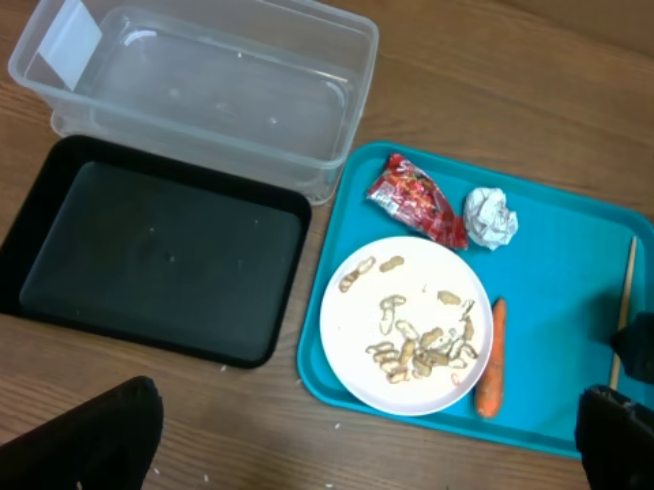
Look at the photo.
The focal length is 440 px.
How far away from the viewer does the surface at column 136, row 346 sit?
about 17.9 in
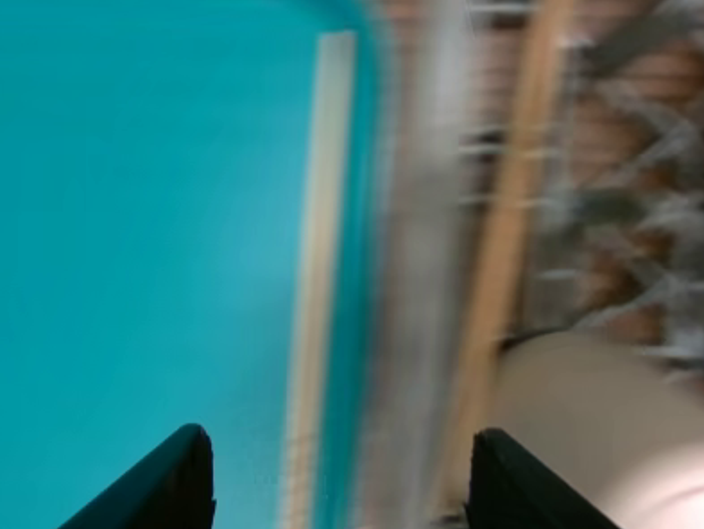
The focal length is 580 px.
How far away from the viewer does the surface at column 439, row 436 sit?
about 9.3 in
